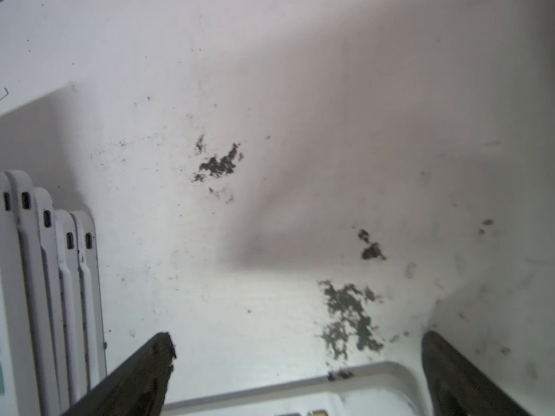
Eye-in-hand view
(1) What's the camera depth reading for the surface at (186, 7), in centimetres? Return JSON.
Solution: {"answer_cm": 12.9}
(2) Guess how far the surface at (195, 81) is from the lens. I need it in centimetres. Return JSON.
Solution: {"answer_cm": 12.8}
(3) Depth to the surface at (488, 168), please. I need it in centimetres. Return JSON.
Solution: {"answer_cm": 8.3}
(4) Determine the distance from the surface at (195, 81) to the surface at (386, 160). I need it in centimetres. Return JSON.
Solution: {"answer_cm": 9.8}
(5) Taking depth into account, what's the distance between the surface at (303, 272) and the surface at (186, 7), in centimetres? Return JSON.
Solution: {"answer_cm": 13.4}
(6) How far is it from the surface at (339, 36) over to the surface at (488, 168), in centimetres? Return JSON.
Solution: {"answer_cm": 7.4}
(7) Identify the one closer to the camera: the surface at (77, 117) or the surface at (303, 272). Return JSON.
Solution: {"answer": "surface at (303, 272)"}
